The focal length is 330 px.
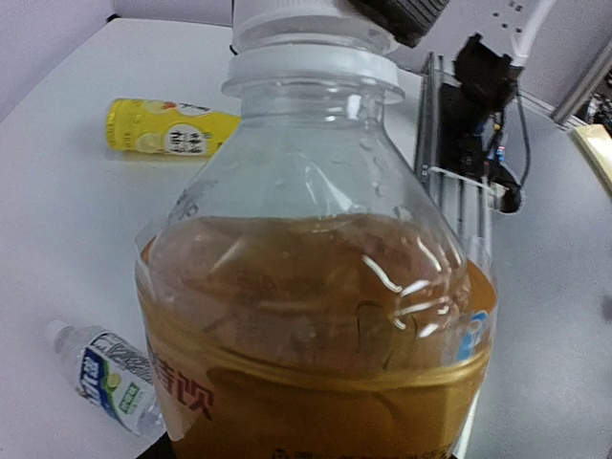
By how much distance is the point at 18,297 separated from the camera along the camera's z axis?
278 millimetres

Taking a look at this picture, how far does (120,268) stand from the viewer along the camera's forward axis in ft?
1.023

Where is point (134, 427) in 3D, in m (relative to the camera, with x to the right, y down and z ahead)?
(-0.121, 0.152, 0.189)

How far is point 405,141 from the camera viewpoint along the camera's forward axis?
0.436 metres

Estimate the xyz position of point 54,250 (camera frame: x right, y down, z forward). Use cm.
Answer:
(-28.7, 3.1, 31.2)

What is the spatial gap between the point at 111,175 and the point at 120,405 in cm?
28.5

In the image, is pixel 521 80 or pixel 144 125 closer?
pixel 144 125

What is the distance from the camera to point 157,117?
1.106ft

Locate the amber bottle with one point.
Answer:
(316, 287)

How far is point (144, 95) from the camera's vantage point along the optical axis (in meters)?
0.445

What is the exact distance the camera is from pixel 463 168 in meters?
0.399

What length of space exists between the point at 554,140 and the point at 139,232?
2.334 ft

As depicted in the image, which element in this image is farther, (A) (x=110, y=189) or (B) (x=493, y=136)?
(B) (x=493, y=136)

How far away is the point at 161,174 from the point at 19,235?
0.214 metres

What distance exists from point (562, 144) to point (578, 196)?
0.130 meters

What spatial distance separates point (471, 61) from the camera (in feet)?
1.078

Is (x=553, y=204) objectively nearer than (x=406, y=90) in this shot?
Yes

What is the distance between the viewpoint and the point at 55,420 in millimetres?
224
